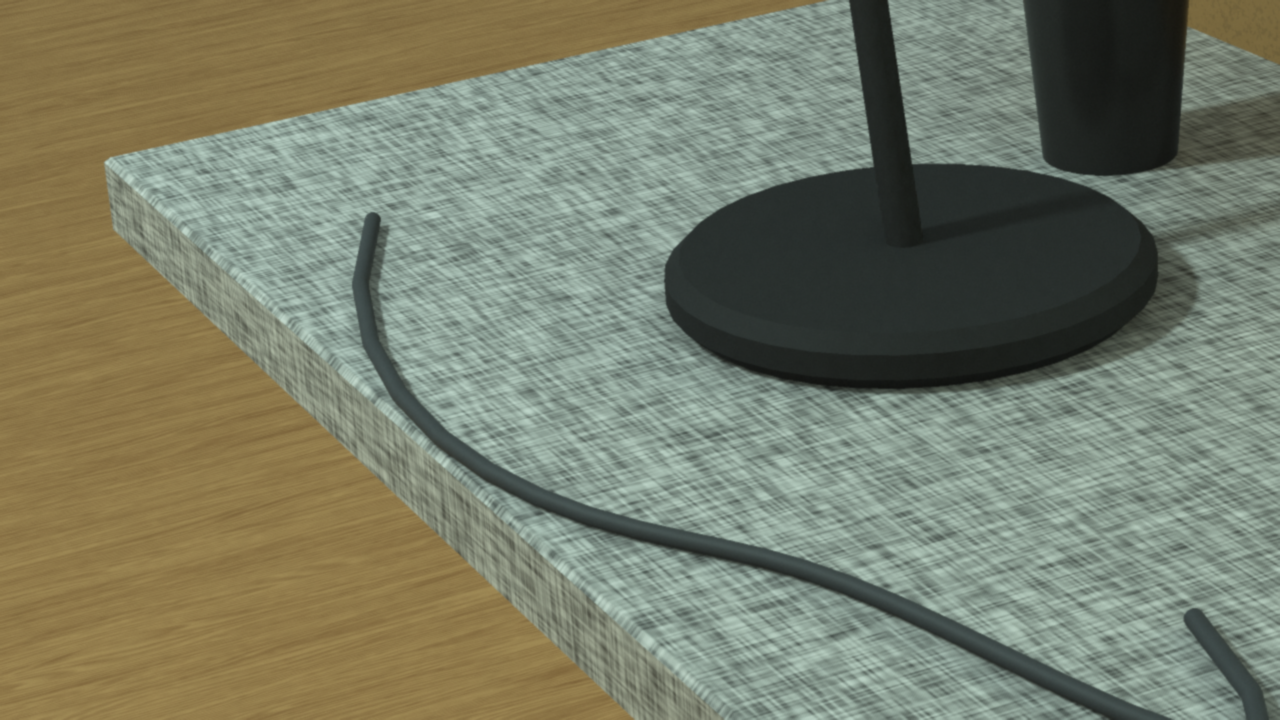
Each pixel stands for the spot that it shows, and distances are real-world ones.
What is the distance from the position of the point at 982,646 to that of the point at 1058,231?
0.831 ft

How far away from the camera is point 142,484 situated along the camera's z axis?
111.77 inches

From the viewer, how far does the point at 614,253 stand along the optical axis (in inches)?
48.47

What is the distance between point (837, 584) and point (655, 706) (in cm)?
5.8

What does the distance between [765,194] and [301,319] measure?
156 mm

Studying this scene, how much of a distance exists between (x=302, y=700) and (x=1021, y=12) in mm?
1182

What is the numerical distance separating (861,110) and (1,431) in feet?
5.634

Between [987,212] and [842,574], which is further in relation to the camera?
[987,212]

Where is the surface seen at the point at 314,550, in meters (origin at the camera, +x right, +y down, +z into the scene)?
(-0.235, 0.138, 2.710)

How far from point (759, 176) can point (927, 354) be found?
20.1cm

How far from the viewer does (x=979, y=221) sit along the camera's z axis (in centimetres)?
118.4

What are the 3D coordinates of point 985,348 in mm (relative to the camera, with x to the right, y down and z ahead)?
(102, -3, 1103)

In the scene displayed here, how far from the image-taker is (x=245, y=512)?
2779 millimetres

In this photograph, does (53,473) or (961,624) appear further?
(53,473)

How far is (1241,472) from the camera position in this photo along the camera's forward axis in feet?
3.417

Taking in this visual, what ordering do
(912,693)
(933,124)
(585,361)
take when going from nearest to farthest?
(912,693)
(585,361)
(933,124)

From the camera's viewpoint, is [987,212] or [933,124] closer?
[987,212]

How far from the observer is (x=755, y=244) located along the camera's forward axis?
1.180 meters

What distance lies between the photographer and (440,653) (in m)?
2.545

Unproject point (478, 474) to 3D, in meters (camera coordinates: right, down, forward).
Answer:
(-0.046, 0.033, 1.073)

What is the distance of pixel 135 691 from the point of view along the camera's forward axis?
2527 millimetres

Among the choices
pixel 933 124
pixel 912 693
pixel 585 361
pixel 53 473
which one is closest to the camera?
pixel 912 693

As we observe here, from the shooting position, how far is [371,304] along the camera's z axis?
1194 mm
